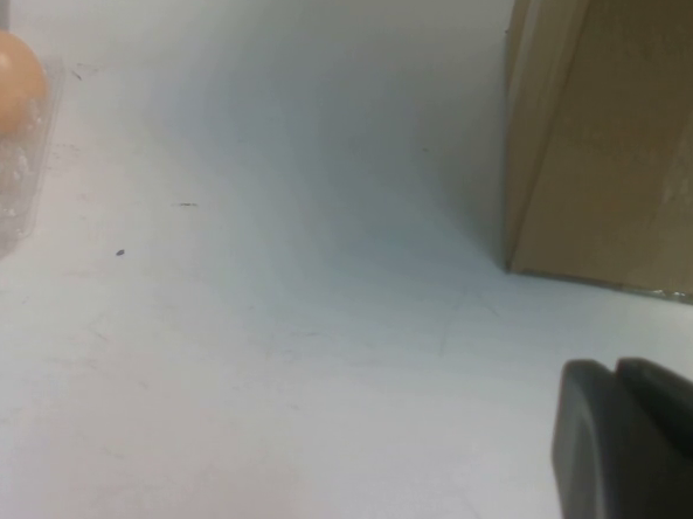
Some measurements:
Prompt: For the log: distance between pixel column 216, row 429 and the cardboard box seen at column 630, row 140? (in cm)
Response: 19.6 cm

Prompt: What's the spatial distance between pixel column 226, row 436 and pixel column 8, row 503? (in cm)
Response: 7.2 cm

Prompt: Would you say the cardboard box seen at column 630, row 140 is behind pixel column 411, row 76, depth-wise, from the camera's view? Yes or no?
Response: No

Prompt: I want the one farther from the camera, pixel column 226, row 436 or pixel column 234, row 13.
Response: Pixel column 234, row 13

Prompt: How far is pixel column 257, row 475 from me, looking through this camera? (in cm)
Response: 23.8 cm

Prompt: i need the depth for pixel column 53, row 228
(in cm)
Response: 34.0 cm

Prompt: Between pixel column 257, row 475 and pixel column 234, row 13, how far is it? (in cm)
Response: 37.9 cm

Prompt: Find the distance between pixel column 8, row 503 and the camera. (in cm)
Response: 22.9 cm

